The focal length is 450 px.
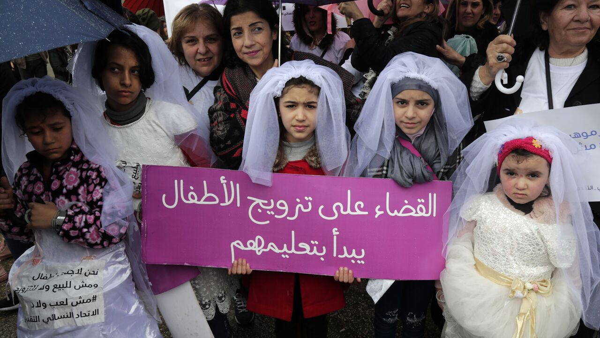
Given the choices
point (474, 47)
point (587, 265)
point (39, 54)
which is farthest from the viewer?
point (39, 54)

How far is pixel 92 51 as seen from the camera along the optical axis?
8.48ft

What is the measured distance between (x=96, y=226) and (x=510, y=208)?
212 centimetres

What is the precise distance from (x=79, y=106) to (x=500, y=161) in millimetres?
2210

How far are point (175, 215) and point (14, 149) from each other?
911mm

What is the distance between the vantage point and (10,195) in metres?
2.30

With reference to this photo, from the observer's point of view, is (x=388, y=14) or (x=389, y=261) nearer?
(x=389, y=261)

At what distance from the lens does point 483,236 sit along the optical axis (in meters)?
2.39

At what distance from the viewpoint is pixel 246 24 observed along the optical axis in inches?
117

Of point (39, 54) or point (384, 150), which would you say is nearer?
point (384, 150)

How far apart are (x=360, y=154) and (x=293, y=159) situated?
15.7 inches

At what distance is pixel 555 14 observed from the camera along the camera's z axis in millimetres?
2537

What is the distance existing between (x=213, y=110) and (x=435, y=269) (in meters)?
1.66

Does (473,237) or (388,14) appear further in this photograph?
(388,14)

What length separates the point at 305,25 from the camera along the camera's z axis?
4.86 meters

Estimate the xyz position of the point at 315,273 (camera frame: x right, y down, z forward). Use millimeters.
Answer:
(86, 590, 2557)

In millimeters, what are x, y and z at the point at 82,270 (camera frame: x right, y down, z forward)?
(-1110, 517, 2305)

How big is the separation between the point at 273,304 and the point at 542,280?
4.79 ft

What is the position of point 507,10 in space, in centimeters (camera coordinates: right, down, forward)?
(128, -98, 280)

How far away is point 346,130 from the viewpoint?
265 cm

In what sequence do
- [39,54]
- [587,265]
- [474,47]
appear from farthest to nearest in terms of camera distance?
[39,54] → [474,47] → [587,265]

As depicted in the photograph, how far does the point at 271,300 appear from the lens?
8.84 ft

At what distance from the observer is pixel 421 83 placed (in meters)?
2.48
